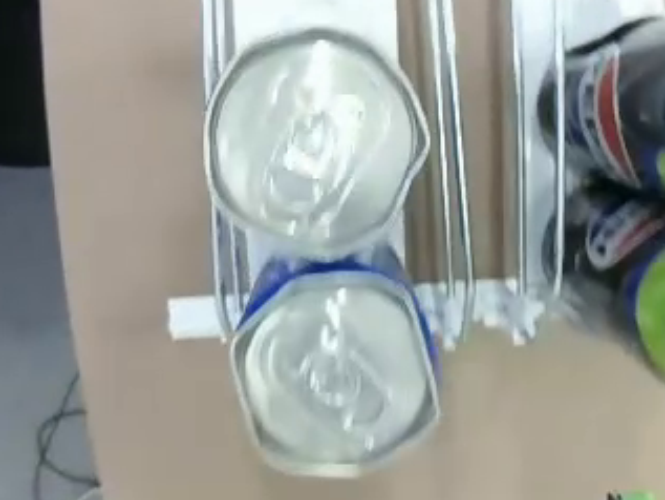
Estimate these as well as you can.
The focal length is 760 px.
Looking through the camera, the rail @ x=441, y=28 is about 30 centimetres away.
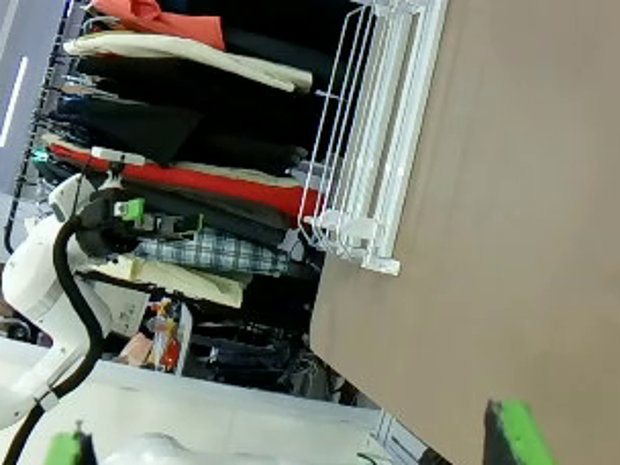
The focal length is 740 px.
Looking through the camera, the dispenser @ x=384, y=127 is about 102 centimetres away.
